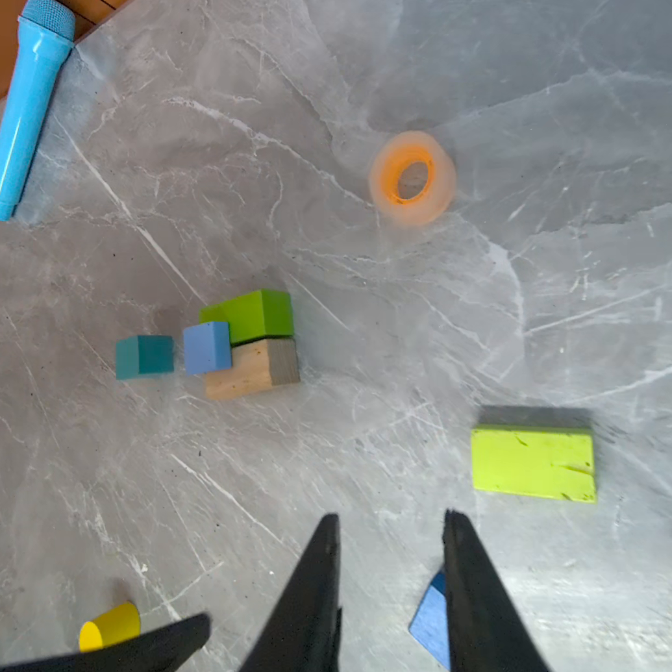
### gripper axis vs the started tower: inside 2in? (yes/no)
no

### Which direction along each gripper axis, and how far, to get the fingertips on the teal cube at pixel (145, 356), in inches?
left by 7.6; down by 4.5; forward by 9.0

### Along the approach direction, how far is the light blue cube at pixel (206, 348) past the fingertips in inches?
7.1

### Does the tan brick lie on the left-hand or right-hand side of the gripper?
left

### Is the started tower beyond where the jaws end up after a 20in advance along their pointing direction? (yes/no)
no

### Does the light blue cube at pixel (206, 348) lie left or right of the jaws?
left

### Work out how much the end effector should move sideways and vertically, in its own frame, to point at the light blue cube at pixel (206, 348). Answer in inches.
left by 4.7; down by 3.0

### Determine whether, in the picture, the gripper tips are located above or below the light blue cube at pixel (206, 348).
below

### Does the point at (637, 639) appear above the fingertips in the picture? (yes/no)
no

